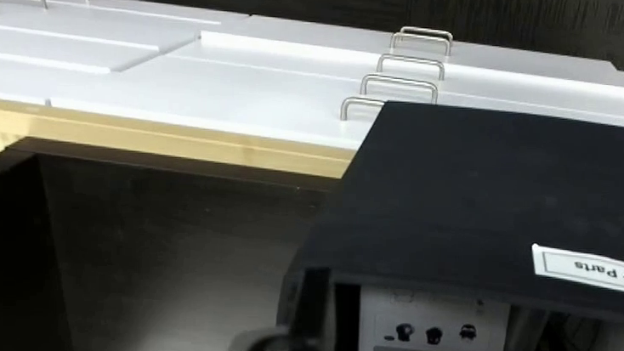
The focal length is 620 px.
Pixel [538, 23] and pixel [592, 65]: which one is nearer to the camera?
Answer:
pixel [592, 65]
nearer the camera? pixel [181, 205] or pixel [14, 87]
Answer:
pixel [181, 205]
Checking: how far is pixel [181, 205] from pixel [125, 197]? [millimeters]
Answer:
64 millimetres
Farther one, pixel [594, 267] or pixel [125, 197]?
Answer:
pixel [125, 197]
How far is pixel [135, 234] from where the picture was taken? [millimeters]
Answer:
734 millimetres
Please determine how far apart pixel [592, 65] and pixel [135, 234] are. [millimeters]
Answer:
960 millimetres
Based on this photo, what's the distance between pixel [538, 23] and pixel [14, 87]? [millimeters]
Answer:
1113 millimetres
